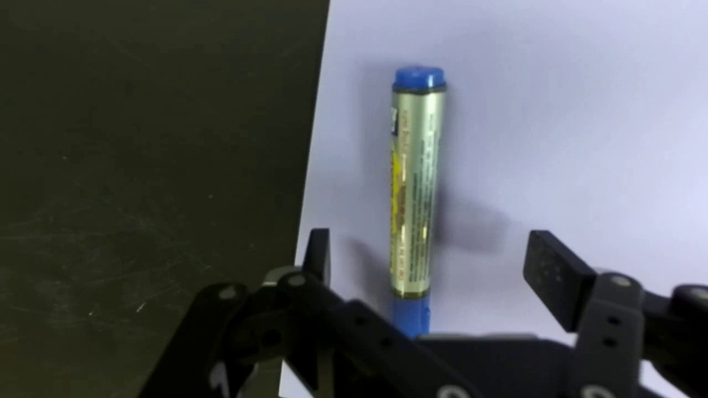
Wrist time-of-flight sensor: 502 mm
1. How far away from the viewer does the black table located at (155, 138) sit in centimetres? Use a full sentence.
Judging by eye, the black table located at (155, 138) is 17.2cm from the camera.
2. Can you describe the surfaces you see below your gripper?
There is a pale, whitish sheet-like surface next to a dark, scuffed one.
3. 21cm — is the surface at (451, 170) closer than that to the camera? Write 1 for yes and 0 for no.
1
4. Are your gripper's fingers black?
Yes, the gripper fingers I can see are black.
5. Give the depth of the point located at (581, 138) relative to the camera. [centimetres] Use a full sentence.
The z-distance from the camera to the point located at (581, 138) is 15.8cm.
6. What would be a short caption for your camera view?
Marker pen between gripper fingers
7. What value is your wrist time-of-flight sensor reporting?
My wrist time-of-flight sensor is reporting 502 mm.
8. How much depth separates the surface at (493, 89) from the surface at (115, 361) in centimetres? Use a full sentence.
From the camera, the surface at (115, 361) is more distant than the surface at (493, 89) by 8.1cm.
